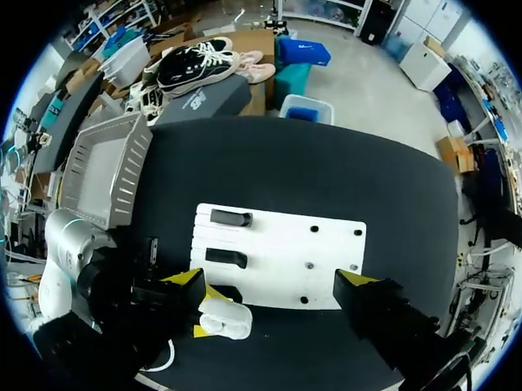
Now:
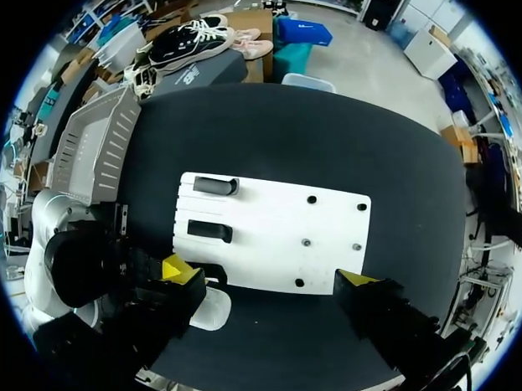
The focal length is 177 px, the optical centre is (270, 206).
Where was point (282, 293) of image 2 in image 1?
[289, 309]
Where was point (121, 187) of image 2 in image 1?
[135, 212]
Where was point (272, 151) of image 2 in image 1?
[279, 185]
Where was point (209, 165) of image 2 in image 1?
[221, 194]
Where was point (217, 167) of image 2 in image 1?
[228, 196]
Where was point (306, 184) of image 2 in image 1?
[309, 215]
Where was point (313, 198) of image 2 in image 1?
[316, 228]
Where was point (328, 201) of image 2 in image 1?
[328, 229]
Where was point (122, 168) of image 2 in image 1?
[136, 193]
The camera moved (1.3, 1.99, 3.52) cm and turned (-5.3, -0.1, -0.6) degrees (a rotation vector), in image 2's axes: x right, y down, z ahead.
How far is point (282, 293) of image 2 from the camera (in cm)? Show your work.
Same point in image 1: (289, 309)
Lens distortion: too large to triangulate
Depth by eye ≈ 24.6 cm
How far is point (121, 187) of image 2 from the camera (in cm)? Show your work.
Same point in image 1: (135, 212)
Lens distortion: too large to triangulate
Depth by eye ≈ 26.2 cm
